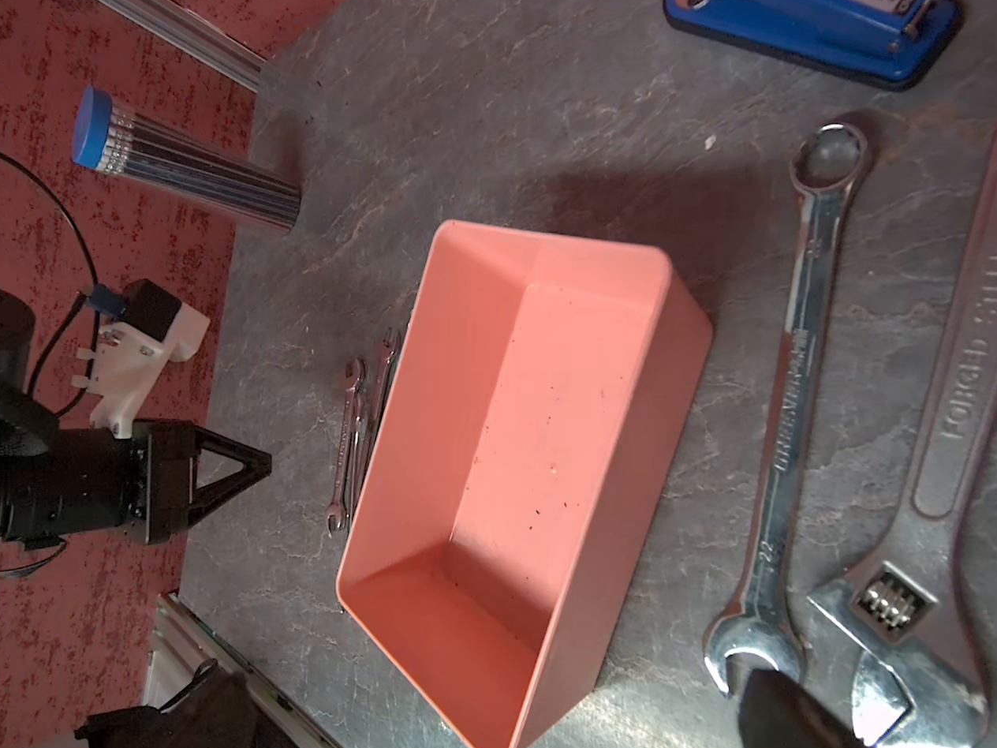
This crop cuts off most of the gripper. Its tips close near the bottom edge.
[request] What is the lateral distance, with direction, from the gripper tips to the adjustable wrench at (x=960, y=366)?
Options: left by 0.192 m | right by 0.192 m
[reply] right by 0.192 m
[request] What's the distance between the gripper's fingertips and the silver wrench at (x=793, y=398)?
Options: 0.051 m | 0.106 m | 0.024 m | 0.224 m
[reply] 0.224 m
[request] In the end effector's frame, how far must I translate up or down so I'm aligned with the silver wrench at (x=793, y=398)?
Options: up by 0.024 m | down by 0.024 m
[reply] down by 0.024 m
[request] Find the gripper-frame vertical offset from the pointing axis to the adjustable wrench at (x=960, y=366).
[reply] Up by 0.004 m.
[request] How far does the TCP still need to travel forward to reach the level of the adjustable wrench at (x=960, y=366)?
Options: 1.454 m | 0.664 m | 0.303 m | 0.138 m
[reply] 0.138 m
